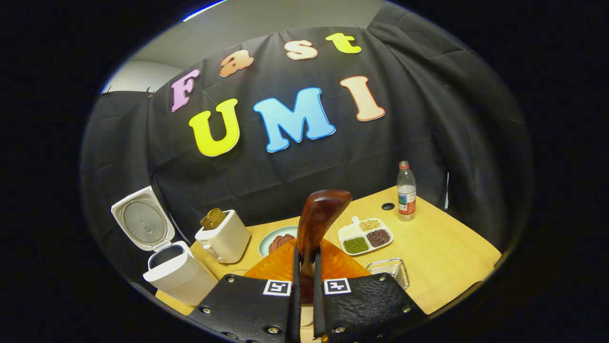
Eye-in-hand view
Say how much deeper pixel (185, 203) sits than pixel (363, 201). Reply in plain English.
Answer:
That's about 128 mm.
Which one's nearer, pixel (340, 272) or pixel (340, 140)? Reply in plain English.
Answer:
I'd say pixel (340, 272).
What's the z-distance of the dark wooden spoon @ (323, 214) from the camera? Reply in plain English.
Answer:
Looks like 89 mm.
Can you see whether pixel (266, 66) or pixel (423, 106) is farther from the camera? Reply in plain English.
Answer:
The more distant is pixel (266, 66).
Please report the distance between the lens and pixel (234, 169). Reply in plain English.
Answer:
It's roughly 737 mm from the lens.
